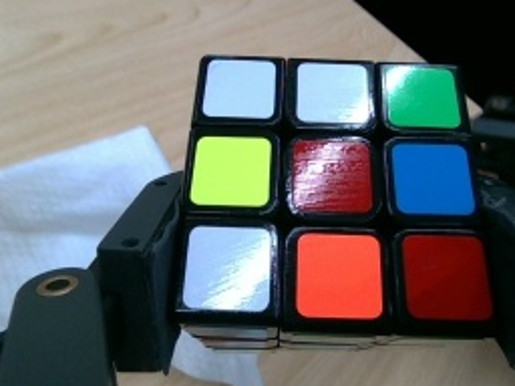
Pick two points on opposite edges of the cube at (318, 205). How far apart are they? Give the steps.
Physical span: about 5.8 cm
Endpoints: (181, 200), (477, 211)
Span in pixels = sqrt((477 - 181)^2 + (211 - 200)^2) = 296 px
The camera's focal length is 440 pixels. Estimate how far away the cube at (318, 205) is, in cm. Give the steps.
Distance from the camera = focal length * physical span / span in pixels = 440 * 5.8 / 296 = 8.6 cm
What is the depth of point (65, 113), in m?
0.232
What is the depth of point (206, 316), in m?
0.079
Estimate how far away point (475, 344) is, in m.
0.252
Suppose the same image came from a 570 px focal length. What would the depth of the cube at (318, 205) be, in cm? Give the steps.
Distance from the camera = focal length * physical span / span in pixels = 570 * 5.8 / 296 = 11.2 cm
